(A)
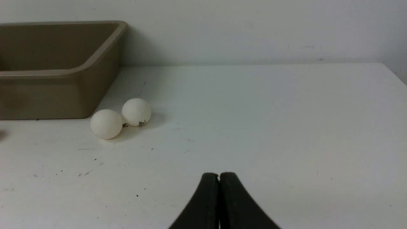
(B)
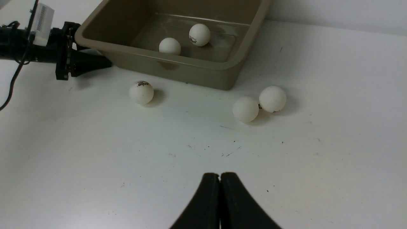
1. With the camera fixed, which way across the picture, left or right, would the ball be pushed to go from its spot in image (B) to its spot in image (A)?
left
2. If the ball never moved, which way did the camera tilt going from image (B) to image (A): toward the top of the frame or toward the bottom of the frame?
toward the top of the frame
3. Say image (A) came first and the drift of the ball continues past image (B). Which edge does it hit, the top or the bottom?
the top
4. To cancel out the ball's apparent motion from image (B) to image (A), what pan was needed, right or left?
left
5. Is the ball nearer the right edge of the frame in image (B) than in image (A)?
yes
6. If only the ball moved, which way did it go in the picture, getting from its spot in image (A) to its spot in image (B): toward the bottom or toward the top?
toward the top
